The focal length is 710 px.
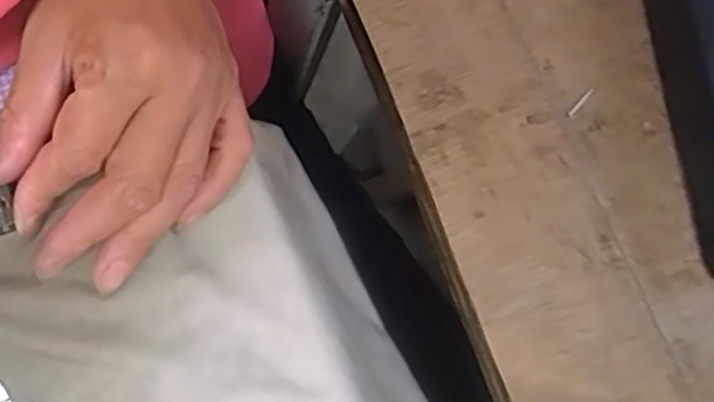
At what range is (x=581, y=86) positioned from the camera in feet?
0.882

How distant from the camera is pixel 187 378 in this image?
0.243 metres

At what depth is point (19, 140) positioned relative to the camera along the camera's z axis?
0.743 ft

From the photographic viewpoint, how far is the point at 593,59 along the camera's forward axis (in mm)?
272

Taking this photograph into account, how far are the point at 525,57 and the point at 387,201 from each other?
0.545ft

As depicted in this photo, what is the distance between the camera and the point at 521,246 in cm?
25.2

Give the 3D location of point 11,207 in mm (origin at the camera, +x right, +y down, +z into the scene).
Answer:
(-121, 3, 230)

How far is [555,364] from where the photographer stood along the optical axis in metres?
0.245

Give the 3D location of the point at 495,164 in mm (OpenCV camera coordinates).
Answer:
(45, -14, 256)

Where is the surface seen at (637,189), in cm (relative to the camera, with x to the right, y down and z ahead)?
(9.2, -0.5, 26.3)

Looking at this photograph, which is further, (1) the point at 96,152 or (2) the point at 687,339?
(2) the point at 687,339

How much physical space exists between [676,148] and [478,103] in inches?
2.73

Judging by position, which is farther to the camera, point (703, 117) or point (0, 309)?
point (703, 117)

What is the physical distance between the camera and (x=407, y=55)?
0.850 feet

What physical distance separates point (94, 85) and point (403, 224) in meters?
0.240

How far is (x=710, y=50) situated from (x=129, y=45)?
18.7 cm

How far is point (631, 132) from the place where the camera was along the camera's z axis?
0.269 meters

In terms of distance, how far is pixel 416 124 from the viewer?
0.254m

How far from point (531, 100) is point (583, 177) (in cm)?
3.1

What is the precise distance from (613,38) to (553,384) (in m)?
0.126
